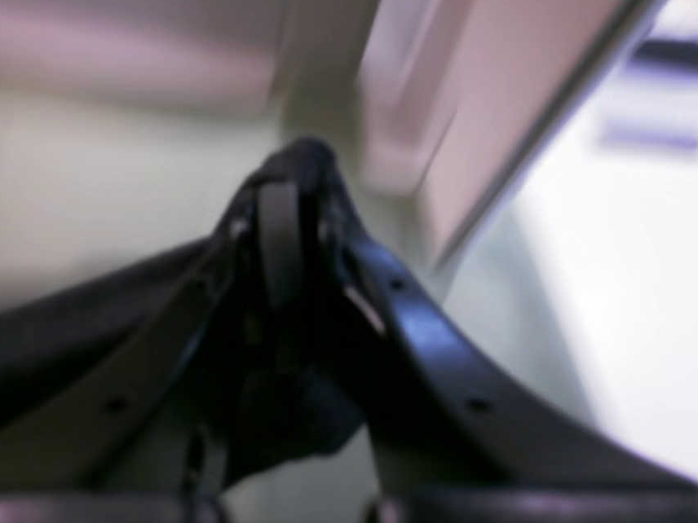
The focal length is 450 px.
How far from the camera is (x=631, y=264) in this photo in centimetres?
51.9

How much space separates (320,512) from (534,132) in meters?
0.29

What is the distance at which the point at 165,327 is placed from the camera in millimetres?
71

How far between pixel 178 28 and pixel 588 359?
555 millimetres

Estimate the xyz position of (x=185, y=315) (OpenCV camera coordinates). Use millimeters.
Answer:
(-28, 9, 74)

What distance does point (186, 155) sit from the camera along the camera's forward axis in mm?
420

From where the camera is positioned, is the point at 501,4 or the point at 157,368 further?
the point at 501,4

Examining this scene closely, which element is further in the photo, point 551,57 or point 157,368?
point 551,57

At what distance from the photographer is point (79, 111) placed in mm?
410

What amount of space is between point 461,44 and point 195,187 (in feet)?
0.94

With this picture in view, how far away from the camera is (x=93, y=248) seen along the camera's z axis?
13.49 inches

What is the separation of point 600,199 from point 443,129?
23.9cm

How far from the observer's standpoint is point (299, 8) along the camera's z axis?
50.6 cm

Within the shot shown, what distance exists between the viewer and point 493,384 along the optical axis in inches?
2.50

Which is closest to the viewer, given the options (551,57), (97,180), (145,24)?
(551,57)

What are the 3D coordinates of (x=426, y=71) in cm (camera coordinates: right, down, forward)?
(8.6, -21.6, 51.4)

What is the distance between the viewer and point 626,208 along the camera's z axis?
575 millimetres

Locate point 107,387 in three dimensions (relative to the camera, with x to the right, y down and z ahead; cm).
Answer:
(-3.3, 1.7, 5.8)

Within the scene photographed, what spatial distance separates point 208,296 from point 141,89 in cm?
46.0

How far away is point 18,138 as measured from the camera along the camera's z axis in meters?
0.38

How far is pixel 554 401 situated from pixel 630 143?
17.54 inches

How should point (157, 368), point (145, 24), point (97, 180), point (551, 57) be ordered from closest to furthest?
1. point (157, 368)
2. point (551, 57)
3. point (97, 180)
4. point (145, 24)
